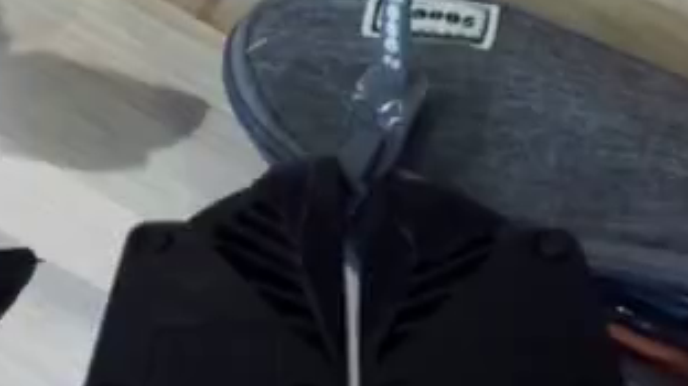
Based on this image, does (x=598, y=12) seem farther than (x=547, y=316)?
Yes

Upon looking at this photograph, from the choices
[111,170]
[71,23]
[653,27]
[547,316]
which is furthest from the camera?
[111,170]

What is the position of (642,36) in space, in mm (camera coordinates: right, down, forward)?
(96, -50, 255)

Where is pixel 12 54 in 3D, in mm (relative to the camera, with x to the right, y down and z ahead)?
(-129, -54, 311)

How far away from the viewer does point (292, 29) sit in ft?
0.761

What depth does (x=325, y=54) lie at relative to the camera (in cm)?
22.8

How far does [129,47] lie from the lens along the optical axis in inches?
11.74

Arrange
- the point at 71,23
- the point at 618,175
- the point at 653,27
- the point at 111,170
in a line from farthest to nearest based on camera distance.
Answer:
the point at 111,170
the point at 71,23
the point at 653,27
the point at 618,175

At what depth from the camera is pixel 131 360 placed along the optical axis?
0.391 feet

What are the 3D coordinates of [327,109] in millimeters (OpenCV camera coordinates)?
(-5, -23, 223)

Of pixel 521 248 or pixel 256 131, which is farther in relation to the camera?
pixel 256 131

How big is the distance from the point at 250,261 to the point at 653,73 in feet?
0.468

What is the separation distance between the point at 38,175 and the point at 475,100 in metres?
0.201

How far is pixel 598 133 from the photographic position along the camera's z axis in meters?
0.219

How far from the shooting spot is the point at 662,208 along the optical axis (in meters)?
0.216

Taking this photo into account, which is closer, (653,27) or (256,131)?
(256,131)

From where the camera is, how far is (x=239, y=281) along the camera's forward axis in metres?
0.136

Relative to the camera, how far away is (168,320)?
5.01 inches

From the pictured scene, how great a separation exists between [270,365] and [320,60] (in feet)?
0.413

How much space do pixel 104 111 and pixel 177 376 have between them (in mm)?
218

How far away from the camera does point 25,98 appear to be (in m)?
0.319

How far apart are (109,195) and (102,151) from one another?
0.020 m

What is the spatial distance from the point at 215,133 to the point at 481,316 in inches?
7.78
